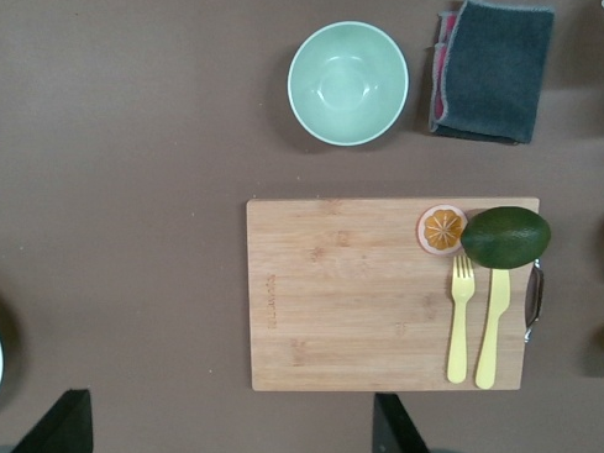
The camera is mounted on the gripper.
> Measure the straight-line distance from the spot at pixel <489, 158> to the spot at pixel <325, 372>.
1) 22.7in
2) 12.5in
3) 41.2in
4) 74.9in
2) 12.5in
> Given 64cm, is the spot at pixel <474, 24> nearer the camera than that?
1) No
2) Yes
2) Yes
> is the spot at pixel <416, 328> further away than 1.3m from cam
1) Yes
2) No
2) No
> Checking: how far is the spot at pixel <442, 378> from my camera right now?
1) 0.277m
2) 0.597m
2) 0.597m
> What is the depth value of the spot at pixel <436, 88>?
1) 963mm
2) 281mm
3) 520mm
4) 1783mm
3) 520mm
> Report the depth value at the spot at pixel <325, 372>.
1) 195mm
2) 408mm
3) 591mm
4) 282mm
3) 591mm
